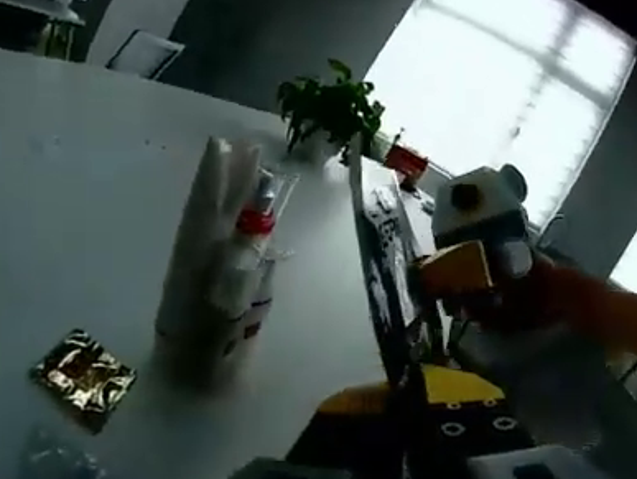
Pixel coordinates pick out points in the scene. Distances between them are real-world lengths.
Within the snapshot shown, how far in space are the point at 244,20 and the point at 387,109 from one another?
1581 mm

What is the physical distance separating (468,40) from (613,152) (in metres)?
1.42

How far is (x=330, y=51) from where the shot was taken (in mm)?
2517

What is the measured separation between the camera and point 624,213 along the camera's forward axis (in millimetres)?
1798

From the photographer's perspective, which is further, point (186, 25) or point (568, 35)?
point (186, 25)

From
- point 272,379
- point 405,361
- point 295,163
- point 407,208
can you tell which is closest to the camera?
point 405,361

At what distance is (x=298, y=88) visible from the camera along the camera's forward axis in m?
1.05

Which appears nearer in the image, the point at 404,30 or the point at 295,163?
the point at 295,163

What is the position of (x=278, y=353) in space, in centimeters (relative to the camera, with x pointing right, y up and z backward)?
(-4.2, -10.8, -32.1)

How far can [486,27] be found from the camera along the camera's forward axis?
2.08 m

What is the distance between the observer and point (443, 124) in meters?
2.37

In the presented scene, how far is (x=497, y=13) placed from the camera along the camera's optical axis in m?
2.01

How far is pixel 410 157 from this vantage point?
68.25 inches

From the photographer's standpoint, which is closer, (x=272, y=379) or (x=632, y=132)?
(x=272, y=379)

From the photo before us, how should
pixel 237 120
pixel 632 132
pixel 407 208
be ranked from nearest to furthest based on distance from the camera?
1. pixel 237 120
2. pixel 407 208
3. pixel 632 132

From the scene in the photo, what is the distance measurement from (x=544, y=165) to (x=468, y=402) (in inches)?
103.76

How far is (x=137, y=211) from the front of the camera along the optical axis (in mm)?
400

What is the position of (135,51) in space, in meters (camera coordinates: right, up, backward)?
(-0.701, 0.623, -0.987)

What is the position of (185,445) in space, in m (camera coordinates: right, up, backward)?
(-0.098, -0.136, -0.192)

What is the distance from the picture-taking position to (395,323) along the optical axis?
0.397 ft

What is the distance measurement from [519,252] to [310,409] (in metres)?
0.21

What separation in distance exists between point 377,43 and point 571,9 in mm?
1654

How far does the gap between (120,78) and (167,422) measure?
1.04m
